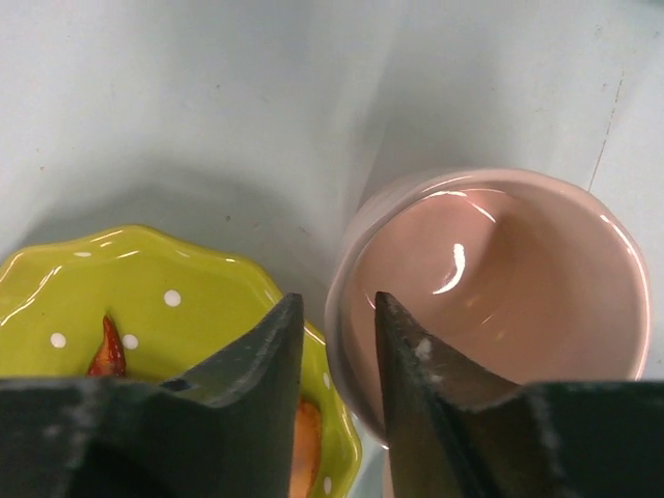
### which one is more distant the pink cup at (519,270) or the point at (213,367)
Of the pink cup at (519,270) and the point at (213,367), the one sitting further away is the pink cup at (519,270).

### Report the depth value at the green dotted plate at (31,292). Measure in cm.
The range from the camera to the green dotted plate at (31,292) is 20.1 centimetres.

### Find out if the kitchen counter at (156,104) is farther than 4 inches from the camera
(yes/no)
yes

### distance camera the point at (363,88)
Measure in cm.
The range from the camera to the point at (363,88) is 19.2 centimetres.

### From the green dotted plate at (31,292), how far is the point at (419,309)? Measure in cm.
As the crow flies, the green dotted plate at (31,292) to the point at (419,309) is 17.5 centimetres.

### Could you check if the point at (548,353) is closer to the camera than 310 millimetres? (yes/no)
yes

